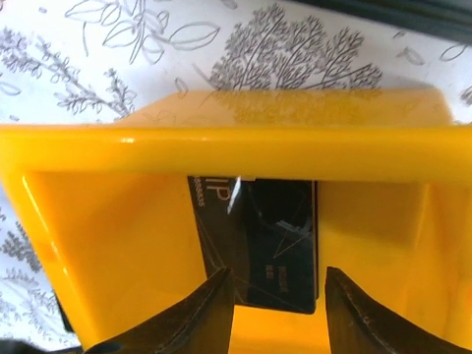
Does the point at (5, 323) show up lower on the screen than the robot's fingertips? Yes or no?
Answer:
yes
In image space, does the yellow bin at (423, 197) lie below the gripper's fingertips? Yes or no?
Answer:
no
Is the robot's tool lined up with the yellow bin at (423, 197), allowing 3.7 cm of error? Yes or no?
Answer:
no
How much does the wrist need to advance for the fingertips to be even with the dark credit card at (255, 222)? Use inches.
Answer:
approx. 0.8 in
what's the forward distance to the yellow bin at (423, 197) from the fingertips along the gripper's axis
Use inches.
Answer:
approx. 0.8 in
